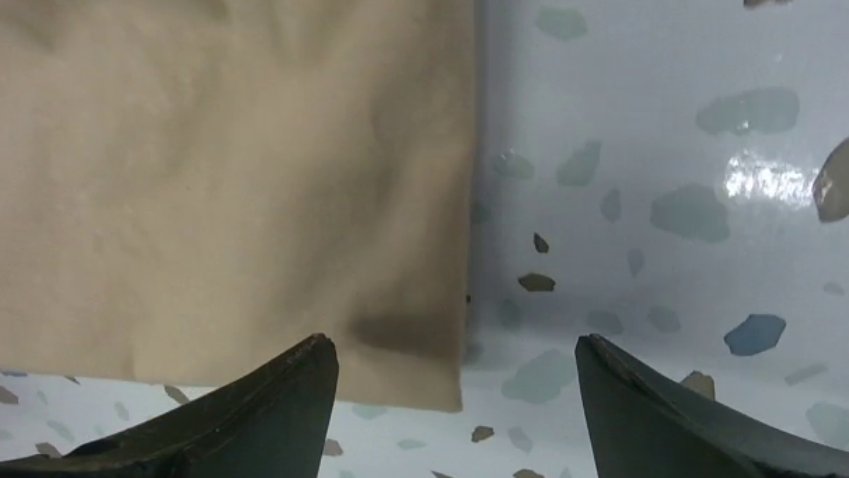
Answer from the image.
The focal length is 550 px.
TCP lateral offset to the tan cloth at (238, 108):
5.6 cm to the left.
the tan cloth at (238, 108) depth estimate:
14.2 cm.
